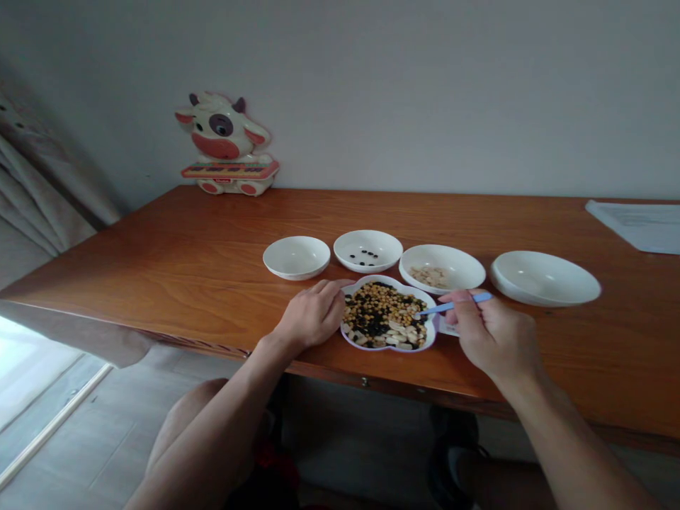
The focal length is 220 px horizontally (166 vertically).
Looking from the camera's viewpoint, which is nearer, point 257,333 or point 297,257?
point 257,333

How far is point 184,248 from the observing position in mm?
469

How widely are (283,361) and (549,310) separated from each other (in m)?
0.398

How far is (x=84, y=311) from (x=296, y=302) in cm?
40.9

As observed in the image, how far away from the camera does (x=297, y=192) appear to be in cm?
67.6

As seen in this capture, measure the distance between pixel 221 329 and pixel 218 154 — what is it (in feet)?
1.998

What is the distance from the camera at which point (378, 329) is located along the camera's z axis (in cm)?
31.1

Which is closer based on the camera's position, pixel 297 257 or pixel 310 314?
pixel 310 314

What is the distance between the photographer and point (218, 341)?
318 mm

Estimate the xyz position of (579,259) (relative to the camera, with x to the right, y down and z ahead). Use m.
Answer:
(0.420, 0.011, 0.446)

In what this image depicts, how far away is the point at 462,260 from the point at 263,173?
21.26 inches

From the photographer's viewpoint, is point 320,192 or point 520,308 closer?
point 520,308

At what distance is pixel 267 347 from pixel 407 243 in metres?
0.363

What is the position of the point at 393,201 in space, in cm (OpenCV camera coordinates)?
(14.1, -19.6, 62.6)

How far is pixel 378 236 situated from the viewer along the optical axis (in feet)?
1.373

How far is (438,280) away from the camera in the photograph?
0.392 metres

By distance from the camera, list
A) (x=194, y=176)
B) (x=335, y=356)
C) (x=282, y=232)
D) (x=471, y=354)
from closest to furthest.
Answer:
(x=471, y=354) < (x=335, y=356) < (x=282, y=232) < (x=194, y=176)

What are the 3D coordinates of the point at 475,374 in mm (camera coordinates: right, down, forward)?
(162, 192, 290)

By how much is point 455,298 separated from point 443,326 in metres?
0.060

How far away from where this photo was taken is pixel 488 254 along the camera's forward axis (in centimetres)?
44.7

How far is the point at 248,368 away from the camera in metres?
0.249

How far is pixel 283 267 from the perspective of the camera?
406 mm

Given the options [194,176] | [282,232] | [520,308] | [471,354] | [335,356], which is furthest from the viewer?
[194,176]
